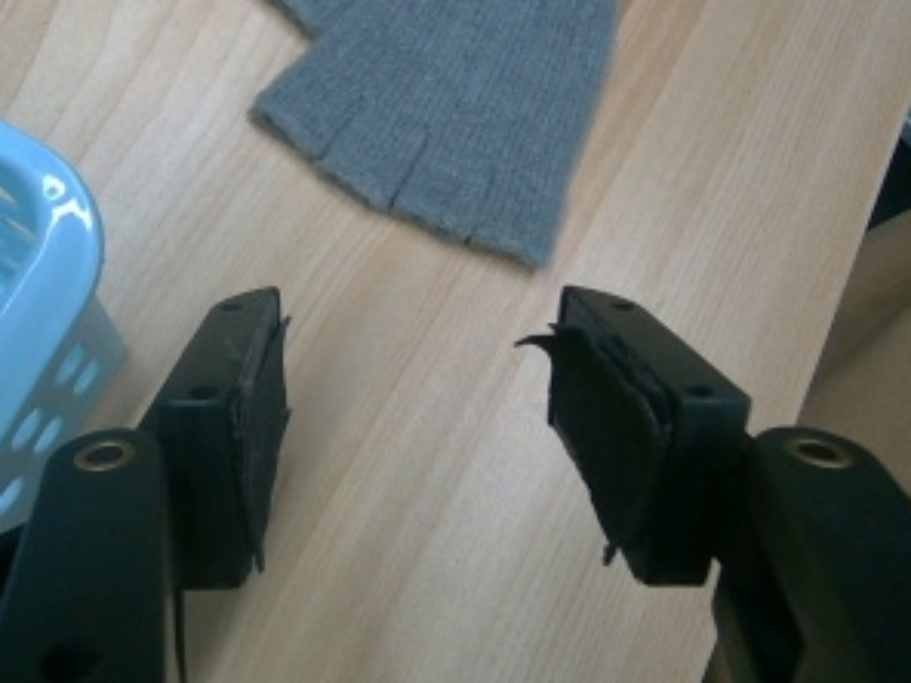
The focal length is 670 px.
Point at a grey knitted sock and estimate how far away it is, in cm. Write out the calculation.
Pixel: (432, 103)
Endpoints: (313, 48), (584, 130)
Size in the image = √((584 − 313)² + (130 − 48)²) = 283 px
Real size ≈ 8.7 cm
Depth = focal length × real size / size in the image = 670 × 8.7 / 283 = 20.6 cm
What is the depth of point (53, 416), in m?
0.139
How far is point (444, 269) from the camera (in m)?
0.193
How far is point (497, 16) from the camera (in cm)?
21.2
